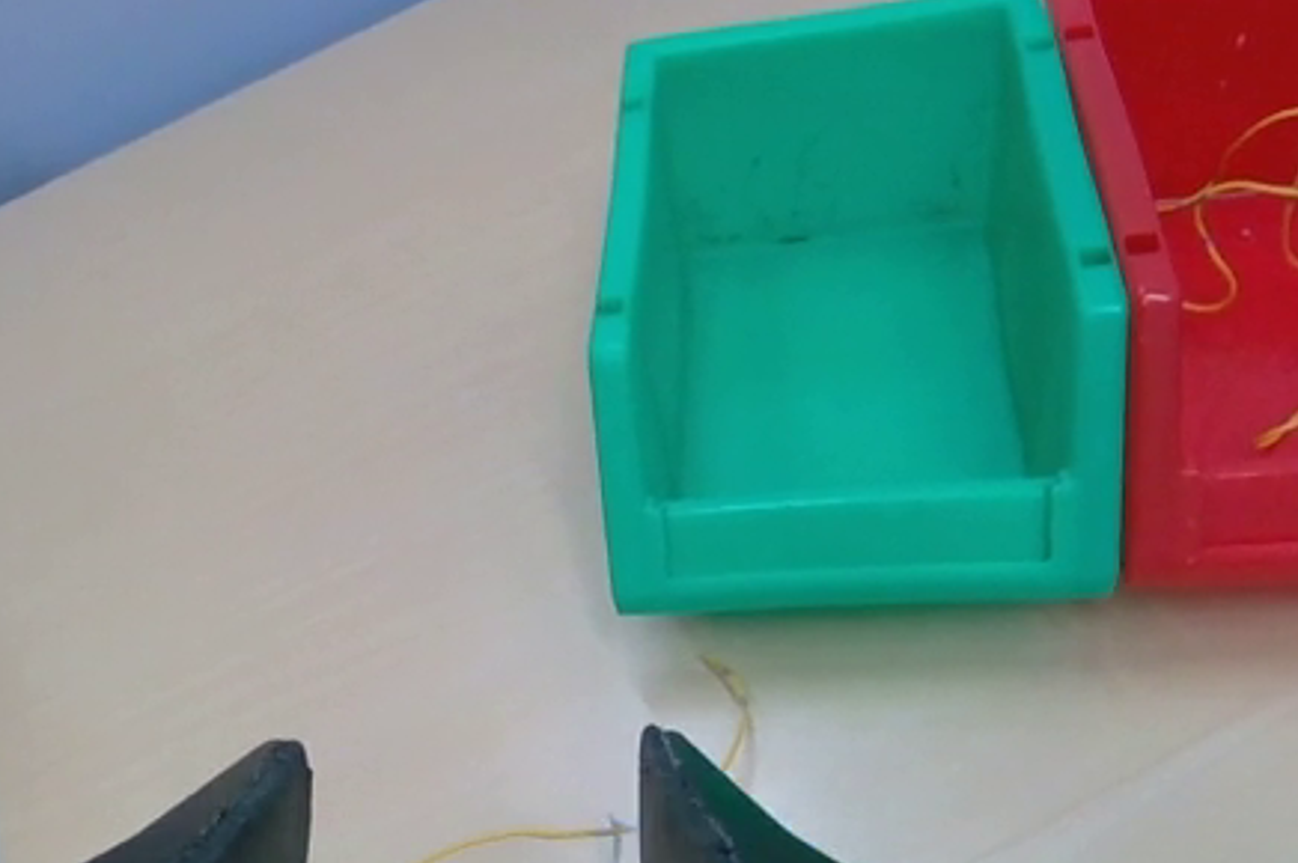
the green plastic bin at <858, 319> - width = 119 mm.
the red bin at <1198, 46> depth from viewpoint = 329 mm.
